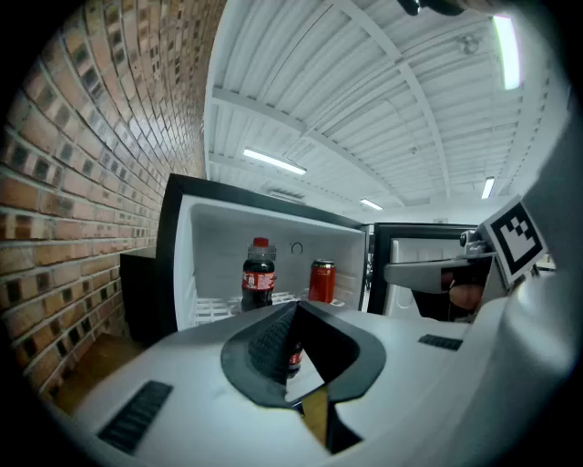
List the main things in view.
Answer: Open fridge, soda bottle, red can, gripper, brick wall, ceiling lights, black-and-white marker
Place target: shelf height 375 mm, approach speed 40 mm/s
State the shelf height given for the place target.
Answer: The shelf height for the place target is 375 mm.
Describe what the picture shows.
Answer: A gripper is in front of an open mini fridge holding a bottle of dark soda and a red can, beside a brick wall and under a white ceiling with bright lights.
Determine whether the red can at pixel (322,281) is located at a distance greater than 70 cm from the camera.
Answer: No
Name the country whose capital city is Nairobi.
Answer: Nairobi is the capital of Kenya.
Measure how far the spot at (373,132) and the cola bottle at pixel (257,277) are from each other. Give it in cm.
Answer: distance from the spot at (373,132) to the cola bottle at pixel (257,277) is roughly 229.0 cm
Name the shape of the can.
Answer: A cylinder
